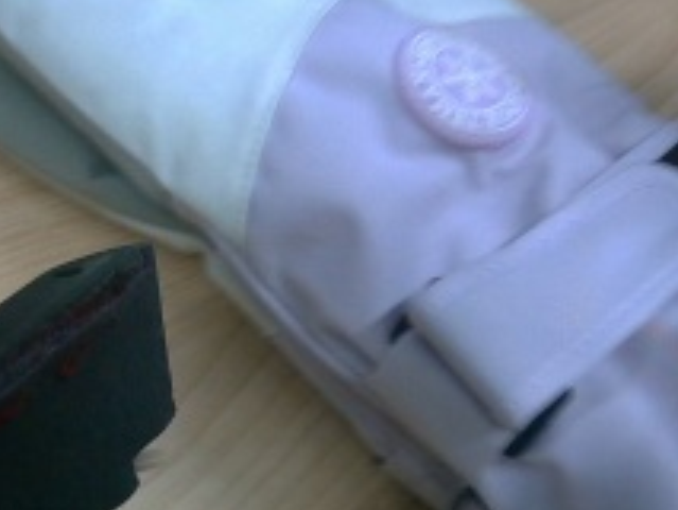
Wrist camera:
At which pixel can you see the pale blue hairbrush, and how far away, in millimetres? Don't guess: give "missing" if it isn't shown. missing
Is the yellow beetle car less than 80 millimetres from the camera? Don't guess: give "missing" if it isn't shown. missing
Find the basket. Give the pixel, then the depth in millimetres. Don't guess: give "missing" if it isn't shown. missing
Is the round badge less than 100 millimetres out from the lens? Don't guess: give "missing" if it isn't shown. No.
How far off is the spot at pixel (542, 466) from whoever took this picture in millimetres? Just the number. 112
